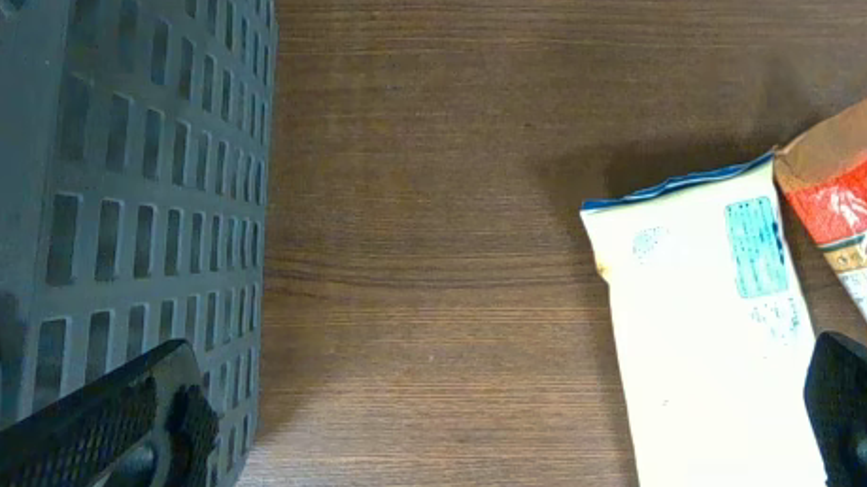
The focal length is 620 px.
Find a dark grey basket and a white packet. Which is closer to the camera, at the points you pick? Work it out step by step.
Dark grey basket: pixel (114, 265), depth ≈ 21.5 cm
White packet: pixel (709, 314), depth ≈ 37.8 cm
Comparison: 21.5 < 37.8
Closer to the camera: dark grey basket
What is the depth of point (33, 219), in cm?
16.3
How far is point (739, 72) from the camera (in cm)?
43.4
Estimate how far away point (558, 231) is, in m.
0.417
